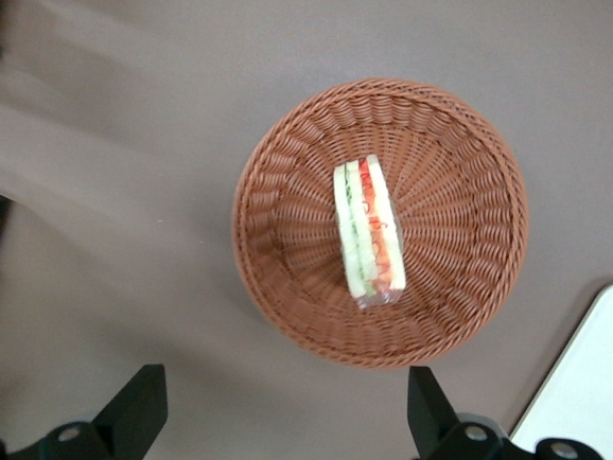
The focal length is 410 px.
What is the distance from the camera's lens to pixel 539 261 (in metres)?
0.453

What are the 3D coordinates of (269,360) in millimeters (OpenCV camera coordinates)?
(-44, 160, 499)

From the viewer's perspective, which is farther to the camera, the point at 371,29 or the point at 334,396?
the point at 334,396

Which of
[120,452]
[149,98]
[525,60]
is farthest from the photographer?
[149,98]

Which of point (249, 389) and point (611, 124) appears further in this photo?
point (249, 389)

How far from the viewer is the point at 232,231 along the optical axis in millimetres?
422

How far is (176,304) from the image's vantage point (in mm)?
497

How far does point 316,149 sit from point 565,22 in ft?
0.930

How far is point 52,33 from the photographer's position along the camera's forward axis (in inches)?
17.99

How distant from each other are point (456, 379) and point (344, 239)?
0.252 meters

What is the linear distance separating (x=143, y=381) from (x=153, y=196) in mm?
376

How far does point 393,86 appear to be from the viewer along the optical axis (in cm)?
38.4

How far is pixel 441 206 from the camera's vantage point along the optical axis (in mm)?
434

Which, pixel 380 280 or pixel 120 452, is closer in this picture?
pixel 120 452

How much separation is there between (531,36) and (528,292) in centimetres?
27.4

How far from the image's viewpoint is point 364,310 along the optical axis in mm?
465

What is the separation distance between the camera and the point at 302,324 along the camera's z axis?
1.458ft

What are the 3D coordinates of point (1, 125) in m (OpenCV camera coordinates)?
(-0.345, -0.118, 0.479)

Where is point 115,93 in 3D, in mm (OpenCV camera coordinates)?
(-211, -150, 462)

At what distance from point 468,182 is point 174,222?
331mm

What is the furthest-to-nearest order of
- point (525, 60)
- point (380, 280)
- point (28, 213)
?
point (28, 213)
point (525, 60)
point (380, 280)

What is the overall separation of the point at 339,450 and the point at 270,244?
0.924 ft

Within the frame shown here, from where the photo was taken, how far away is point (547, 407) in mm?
477
